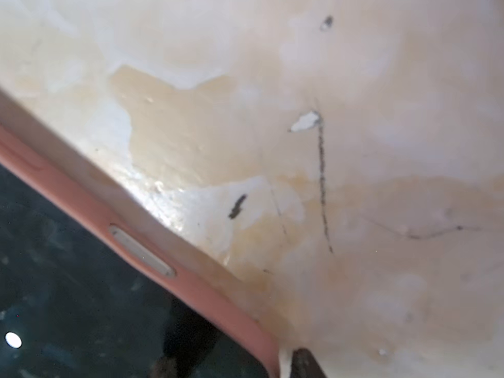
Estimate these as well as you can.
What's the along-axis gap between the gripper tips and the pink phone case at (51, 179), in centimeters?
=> 1.8 centimeters
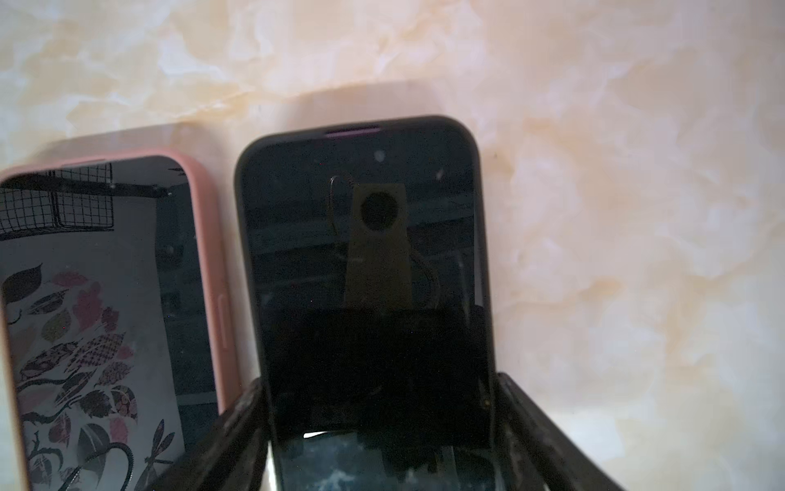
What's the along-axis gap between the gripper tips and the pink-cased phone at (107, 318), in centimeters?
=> 0.9 centimeters
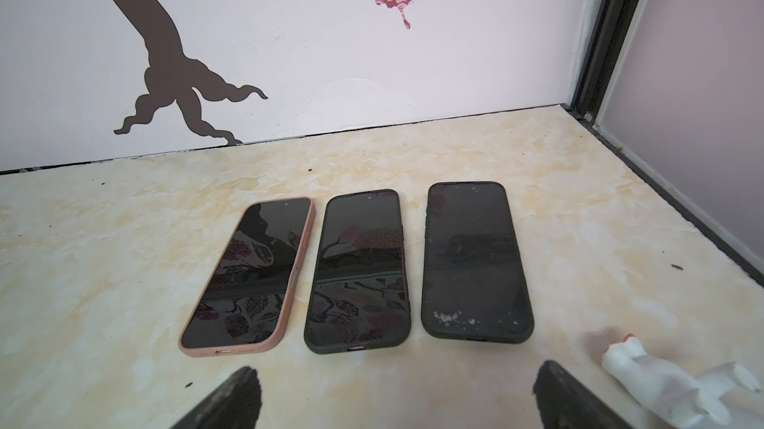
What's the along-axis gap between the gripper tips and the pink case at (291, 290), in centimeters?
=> 11.4 centimeters
